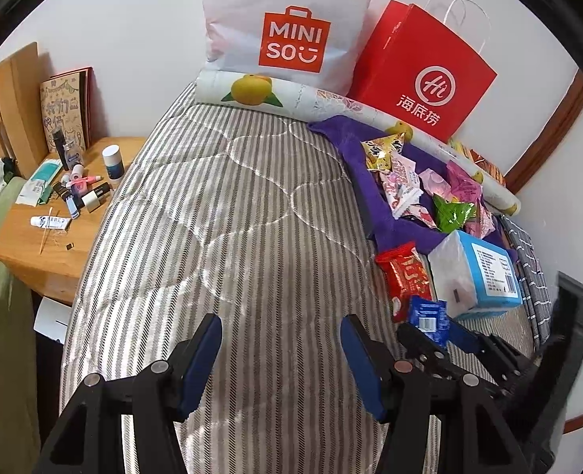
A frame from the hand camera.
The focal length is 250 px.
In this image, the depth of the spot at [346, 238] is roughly 244 mm.
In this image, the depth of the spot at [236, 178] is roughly 244 mm.
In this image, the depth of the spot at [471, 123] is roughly 481 mm.
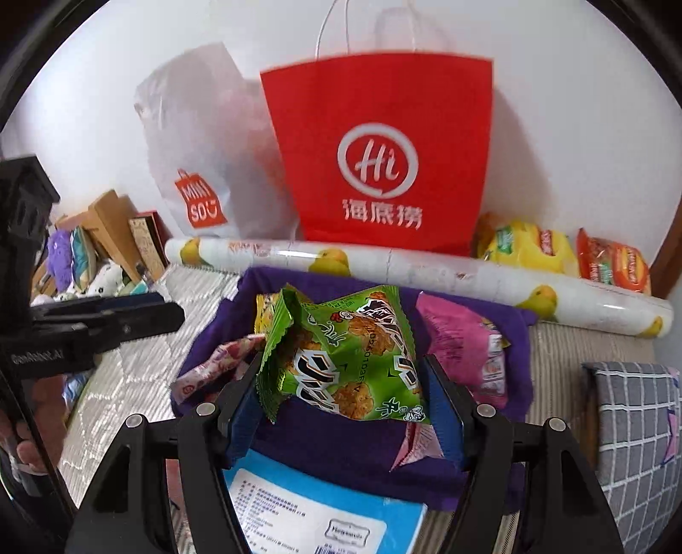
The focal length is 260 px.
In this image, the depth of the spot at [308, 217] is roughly 333 mm.
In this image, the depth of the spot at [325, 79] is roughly 186 mm.
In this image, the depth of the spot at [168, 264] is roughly 693 mm.
